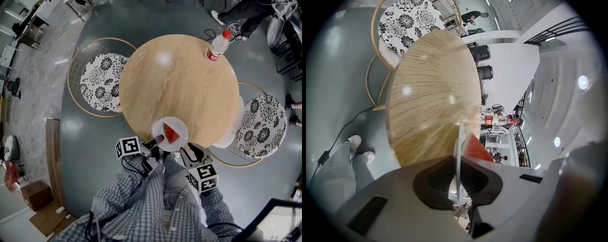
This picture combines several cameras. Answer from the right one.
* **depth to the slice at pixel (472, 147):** 130 mm
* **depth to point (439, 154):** 96 mm
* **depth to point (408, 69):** 45 mm
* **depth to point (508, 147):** 3507 mm
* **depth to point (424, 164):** 74 mm
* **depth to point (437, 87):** 83 mm
